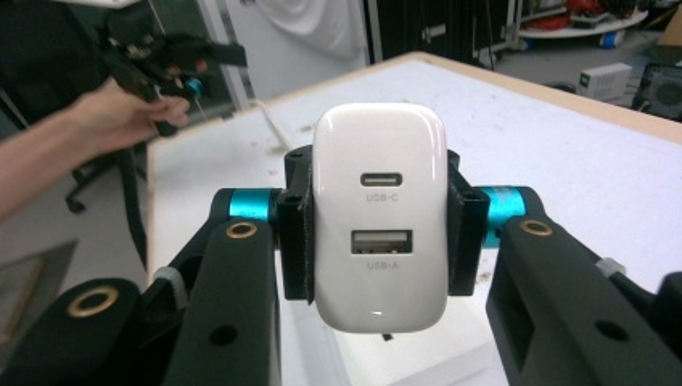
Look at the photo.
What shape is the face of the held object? A rounded rectangle.
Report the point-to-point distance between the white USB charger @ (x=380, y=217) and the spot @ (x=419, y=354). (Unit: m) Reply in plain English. Approximately 0.133 meters.
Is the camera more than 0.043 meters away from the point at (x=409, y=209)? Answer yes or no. yes
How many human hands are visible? There is one human hand visible.
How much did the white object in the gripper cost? I can't tell its price from the photo.
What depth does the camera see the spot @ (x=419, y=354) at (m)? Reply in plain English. Roughly 0.189 meters.
